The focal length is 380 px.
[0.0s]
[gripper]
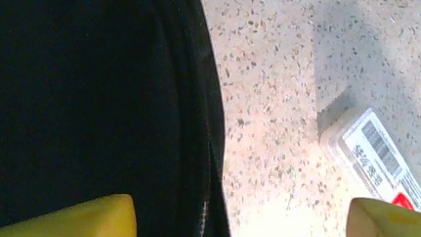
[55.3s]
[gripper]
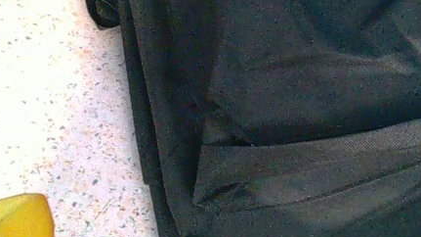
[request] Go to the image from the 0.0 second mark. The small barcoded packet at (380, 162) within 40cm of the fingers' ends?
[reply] yes
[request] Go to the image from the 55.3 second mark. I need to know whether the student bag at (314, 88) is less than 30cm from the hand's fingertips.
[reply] yes
